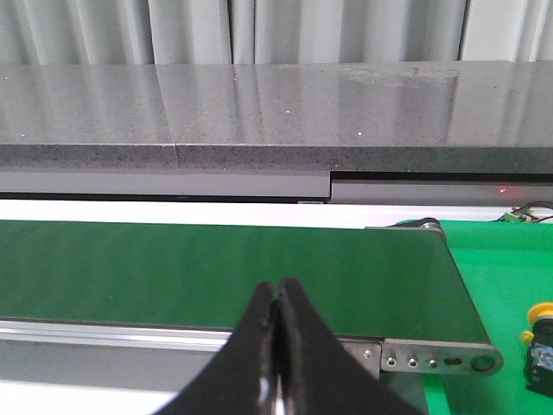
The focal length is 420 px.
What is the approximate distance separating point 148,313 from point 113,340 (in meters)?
0.032

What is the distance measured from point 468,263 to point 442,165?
0.482 ft

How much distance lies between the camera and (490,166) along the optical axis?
0.572 metres

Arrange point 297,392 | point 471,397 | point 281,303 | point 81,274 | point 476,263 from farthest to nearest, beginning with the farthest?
point 476,263 → point 81,274 → point 471,397 → point 281,303 → point 297,392

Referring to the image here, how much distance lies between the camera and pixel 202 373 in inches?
2.88

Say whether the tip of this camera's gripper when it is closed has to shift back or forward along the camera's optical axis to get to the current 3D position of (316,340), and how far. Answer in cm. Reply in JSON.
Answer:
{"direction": "back", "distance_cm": 3.4}

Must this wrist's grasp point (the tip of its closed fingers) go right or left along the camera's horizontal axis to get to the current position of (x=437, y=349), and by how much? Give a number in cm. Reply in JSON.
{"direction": "right", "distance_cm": 11.1}

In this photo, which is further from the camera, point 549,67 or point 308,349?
point 549,67

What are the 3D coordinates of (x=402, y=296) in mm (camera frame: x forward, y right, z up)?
(345, 104, -80)

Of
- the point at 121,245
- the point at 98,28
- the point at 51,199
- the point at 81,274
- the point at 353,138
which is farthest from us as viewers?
the point at 98,28

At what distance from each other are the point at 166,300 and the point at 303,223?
0.274 m

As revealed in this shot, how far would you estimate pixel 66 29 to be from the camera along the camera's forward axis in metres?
1.199

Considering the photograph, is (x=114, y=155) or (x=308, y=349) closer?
(x=308, y=349)

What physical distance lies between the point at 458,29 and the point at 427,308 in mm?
969

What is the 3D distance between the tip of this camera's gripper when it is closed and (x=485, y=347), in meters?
0.240

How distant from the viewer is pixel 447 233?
510 millimetres

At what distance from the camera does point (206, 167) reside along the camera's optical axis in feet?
2.008

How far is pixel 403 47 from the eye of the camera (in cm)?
108.5

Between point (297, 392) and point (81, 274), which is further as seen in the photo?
point (81, 274)

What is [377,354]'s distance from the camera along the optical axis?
1.009 ft

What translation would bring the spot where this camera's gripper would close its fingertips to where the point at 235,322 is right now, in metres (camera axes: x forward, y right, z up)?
(0.209, -0.032, -0.064)

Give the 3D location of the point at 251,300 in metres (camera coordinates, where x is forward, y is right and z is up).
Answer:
(0.100, -0.005, -0.024)

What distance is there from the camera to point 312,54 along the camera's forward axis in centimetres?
113.8

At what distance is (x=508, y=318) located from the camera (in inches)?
16.33

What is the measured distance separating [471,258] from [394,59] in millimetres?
738

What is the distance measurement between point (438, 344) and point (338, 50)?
3.072 feet

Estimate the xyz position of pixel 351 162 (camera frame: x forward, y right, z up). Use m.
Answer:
(0.589, 0.107, 0.048)
